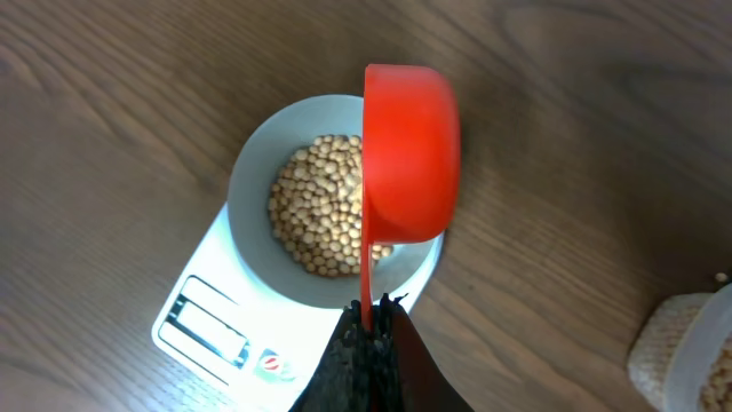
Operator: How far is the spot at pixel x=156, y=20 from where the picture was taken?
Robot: Roughly 0.310 metres.
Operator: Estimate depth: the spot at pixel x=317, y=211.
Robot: 0.237 metres or so.
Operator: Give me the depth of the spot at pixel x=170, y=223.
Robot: Maybe 0.292 metres.
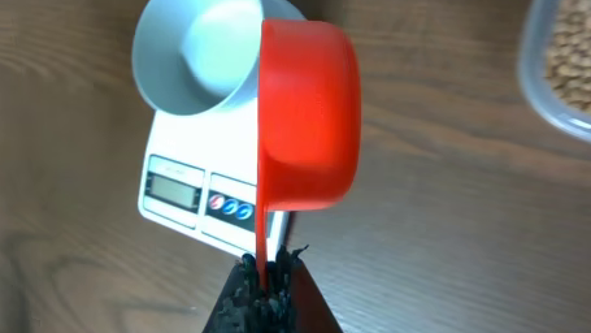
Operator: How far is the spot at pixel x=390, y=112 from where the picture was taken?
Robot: Roughly 0.326 metres.
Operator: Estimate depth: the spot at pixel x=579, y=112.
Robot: 0.217 metres or so.
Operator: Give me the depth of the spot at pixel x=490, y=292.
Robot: Maybe 0.292 metres.
